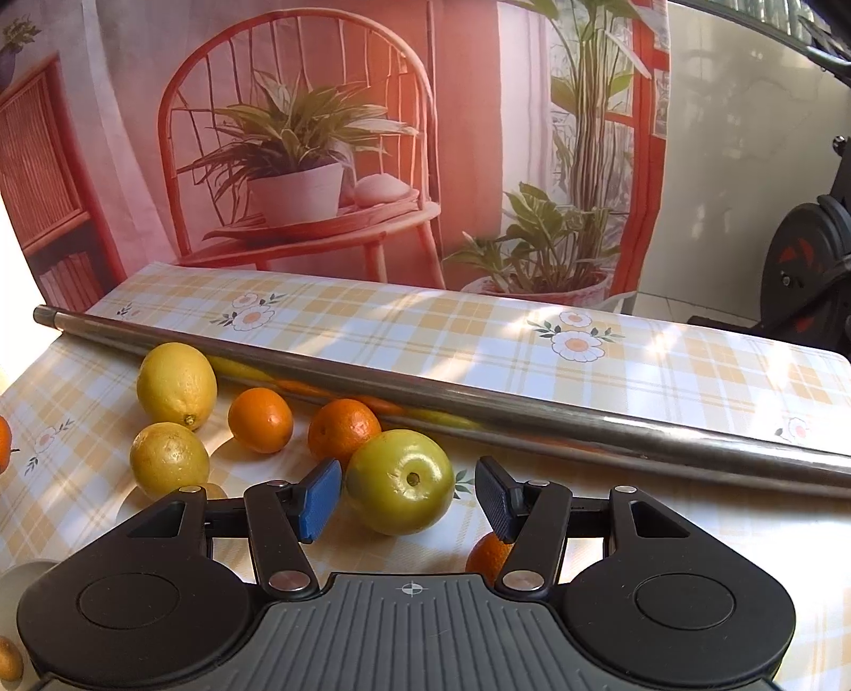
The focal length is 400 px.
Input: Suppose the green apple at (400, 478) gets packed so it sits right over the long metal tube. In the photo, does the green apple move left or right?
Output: right
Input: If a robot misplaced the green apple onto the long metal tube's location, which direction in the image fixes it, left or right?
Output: left
